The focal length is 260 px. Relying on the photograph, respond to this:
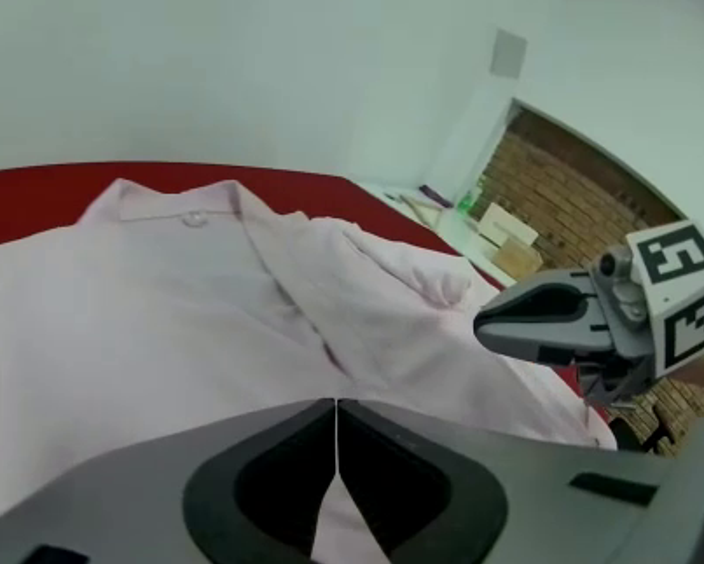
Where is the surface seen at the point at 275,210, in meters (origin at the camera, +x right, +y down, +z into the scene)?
(-0.110, -0.104, 0.362)

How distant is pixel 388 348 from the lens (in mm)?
224

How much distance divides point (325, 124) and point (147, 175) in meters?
0.413

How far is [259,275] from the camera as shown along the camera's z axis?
23.1cm

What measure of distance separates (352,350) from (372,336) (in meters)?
0.033

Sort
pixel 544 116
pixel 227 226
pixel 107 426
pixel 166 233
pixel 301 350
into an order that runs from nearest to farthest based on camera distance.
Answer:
1. pixel 107 426
2. pixel 301 350
3. pixel 166 233
4. pixel 227 226
5. pixel 544 116

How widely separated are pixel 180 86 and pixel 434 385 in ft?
1.613

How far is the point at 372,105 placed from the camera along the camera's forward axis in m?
0.627

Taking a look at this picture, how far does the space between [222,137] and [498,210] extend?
911 millimetres

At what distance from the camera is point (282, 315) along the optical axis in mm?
198

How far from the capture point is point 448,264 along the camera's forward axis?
0.488 m

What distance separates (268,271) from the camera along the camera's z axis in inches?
9.49

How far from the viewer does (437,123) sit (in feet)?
3.183

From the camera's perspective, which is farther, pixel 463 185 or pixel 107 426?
pixel 463 185

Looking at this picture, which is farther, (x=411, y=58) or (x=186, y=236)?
(x=411, y=58)

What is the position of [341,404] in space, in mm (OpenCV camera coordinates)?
(-4, 50, 103)

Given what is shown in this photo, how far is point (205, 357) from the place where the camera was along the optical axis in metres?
0.137

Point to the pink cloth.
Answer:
(341, 540)

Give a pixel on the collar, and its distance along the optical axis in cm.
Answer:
[186, 208], 25.4 cm
